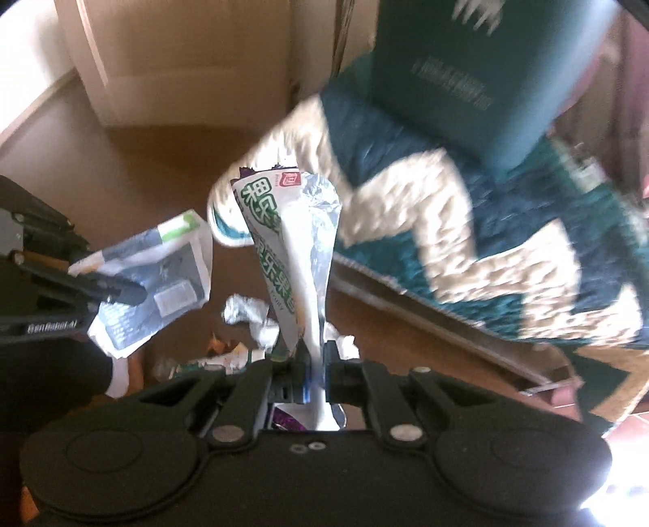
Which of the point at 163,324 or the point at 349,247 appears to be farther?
the point at 349,247

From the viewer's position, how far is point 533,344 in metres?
0.458

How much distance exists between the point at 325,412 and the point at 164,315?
145mm

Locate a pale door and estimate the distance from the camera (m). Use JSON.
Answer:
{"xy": [194, 56], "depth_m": 0.605}

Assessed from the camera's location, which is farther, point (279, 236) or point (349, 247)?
point (349, 247)

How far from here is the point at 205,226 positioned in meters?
0.207

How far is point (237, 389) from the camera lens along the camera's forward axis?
75mm

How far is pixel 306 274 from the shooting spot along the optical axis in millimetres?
133

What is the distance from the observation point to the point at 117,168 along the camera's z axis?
30.00 inches

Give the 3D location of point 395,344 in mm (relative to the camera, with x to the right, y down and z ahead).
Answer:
(149, 136, 575)

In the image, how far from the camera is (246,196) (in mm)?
168

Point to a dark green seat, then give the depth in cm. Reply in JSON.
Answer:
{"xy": [458, 77], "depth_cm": 19.8}

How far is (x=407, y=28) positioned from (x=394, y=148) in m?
0.121

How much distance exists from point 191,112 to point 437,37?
2.771 feet

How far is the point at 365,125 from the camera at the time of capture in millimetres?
274

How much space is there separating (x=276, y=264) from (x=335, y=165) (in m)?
0.154

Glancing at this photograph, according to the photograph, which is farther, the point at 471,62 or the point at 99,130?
the point at 99,130

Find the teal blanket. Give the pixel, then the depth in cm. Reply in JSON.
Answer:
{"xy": [466, 227], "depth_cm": 25.5}

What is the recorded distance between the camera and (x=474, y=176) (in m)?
0.254

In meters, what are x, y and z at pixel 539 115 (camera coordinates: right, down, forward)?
(0.192, -0.140, 0.184)
